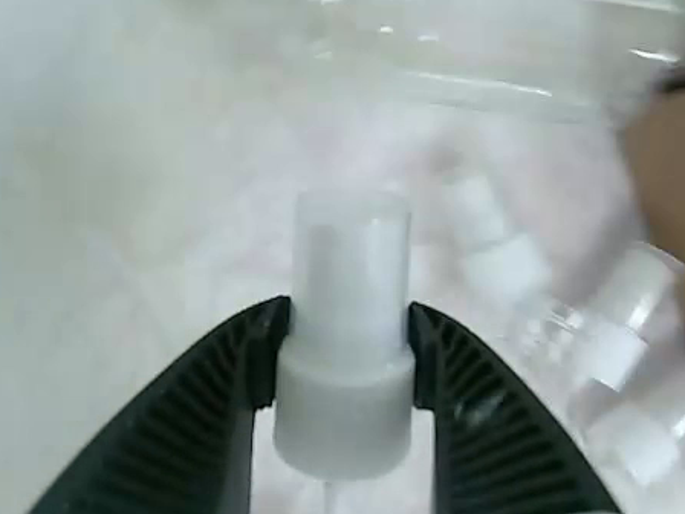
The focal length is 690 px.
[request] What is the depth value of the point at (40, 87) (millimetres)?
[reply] 181 millimetres
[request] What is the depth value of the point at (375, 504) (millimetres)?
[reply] 208 millimetres
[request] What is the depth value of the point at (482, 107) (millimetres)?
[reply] 201 millimetres
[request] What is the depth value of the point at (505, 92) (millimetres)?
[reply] 201 millimetres
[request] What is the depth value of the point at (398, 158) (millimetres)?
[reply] 199 millimetres
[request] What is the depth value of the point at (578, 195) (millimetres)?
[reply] 209 millimetres
